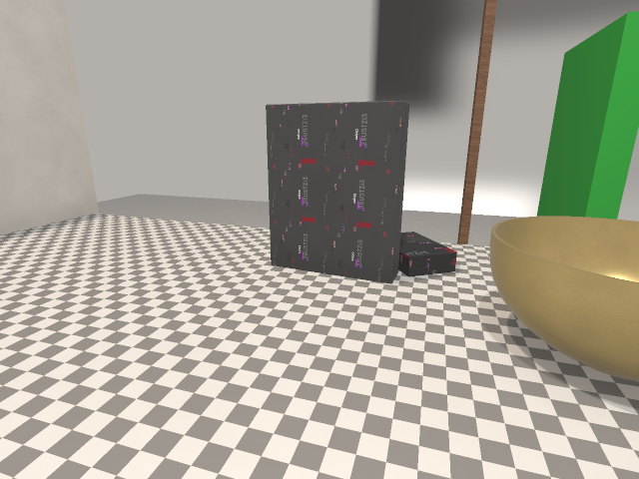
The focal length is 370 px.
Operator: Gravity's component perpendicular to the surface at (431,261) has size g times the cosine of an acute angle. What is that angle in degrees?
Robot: about 90 deg
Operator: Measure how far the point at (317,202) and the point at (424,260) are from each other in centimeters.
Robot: about 12.9 cm
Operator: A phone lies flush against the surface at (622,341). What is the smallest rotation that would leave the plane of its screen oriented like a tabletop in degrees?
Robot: about 71 deg
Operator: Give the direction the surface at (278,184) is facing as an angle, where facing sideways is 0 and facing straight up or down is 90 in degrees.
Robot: about 0 deg
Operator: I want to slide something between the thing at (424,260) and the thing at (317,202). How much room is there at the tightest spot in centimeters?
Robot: about 0.5 cm
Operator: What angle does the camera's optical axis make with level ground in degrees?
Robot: about 16 deg
